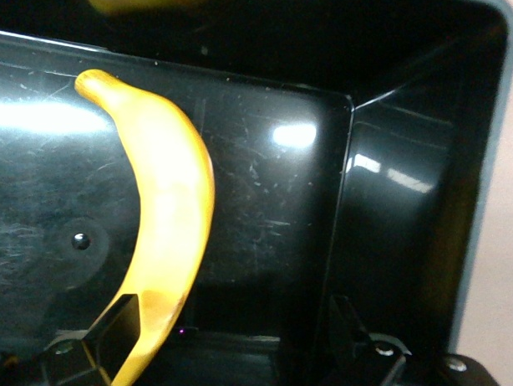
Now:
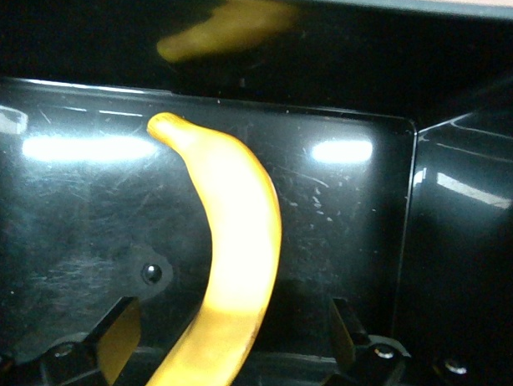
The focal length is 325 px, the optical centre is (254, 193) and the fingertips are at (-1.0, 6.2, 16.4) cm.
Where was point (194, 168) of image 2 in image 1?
[124, 130]
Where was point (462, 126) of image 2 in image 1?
[389, 105]
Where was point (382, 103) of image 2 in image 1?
[321, 76]
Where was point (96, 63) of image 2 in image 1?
[17, 6]
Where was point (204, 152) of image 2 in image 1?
[135, 113]
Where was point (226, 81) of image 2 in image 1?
[164, 41]
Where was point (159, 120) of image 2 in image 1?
[88, 77]
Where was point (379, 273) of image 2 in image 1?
[312, 246]
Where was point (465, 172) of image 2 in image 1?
[391, 152]
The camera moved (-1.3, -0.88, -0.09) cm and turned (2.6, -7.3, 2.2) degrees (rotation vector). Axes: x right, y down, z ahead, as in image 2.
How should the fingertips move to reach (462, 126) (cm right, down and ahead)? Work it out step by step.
Same point in image 1: (389, 105)
Lens distortion: small
Without the rotation = (389, 105) rotated by (-2.6, 7.3, -2.2) degrees = (435, 109)
Parallax in x = 435 - 462 = -27 px
Pixels from centre = 435 - 254 = 181 px
Depth = (focal length · move right - pixels from centre · move ahead) / parallax = (325 · (-1.3) - 181 · (-0.09)) / (-27) = (-422.5 - (-16.29)) / (-27) = -406.21 / (-27) = 15.0 cm
Right of the camera = (x - centre x) · depth / focal length = (462 - 254) · 15.0 / 325 = 9.6 cm
Down from the camera = (y - centre y) · depth / focal length = (126 - 193) · 15.0 / 325 = -3.1 cm
From the fingertips = (right, down, depth) - fingertips = (9.6, -3.1, 15.0) - (-1.0, 6.2, 16.4) = (10.6, -9.3, -1.4) cm
If I closed now, would that point be between the fingertips? no
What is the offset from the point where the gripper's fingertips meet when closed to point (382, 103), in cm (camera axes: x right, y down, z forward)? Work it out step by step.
Same point in image 1: (321, 76)
Lens distortion: small
Without the rotation = (321, 76) rotated by (-2.6, 7.3, -2.2) degrees = (360, 85)
Parallax in x = 360 - 382 = -22 px
Pixels from centre = 360 - 254 = 106 px
Depth = (focal length · move right - pixels from centre · move ahead) / parallax = (325 · (-1.3) - 106 · (-0.09)) / (-22) = (-422.5 - (-9.54)) / (-22) = -412.96 / (-22) = 18.8 cm
Right of the camera = (x - centre x) · depth / focal length = (382 - 254) · 18.8 / 325 = 7.4 cm
Down from the camera = (y - centre y) · depth / focal length = (103 - 193) · 18.8 / 325 = -5.2 cm
From the fingertips = (right, down, depth) - fingertips = (7.4, -5.2, 18.8) - (-1.0, 6.2, 16.4) = (8.4, -11.4, 2.4) cm
If I closed now, would that point be between the fingertips? no
